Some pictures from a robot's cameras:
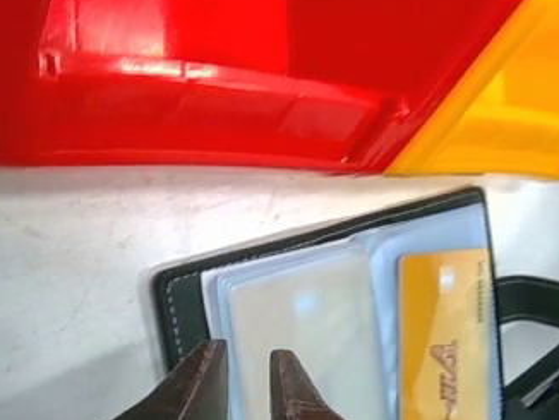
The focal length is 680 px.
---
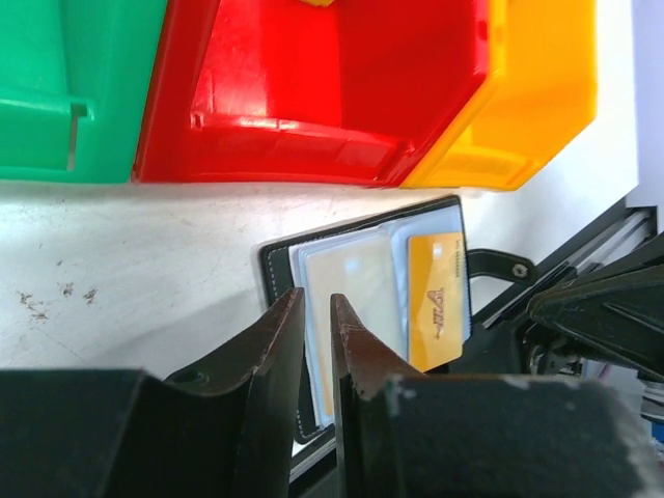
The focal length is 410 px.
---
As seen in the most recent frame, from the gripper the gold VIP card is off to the right.
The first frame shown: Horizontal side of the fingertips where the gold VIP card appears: right
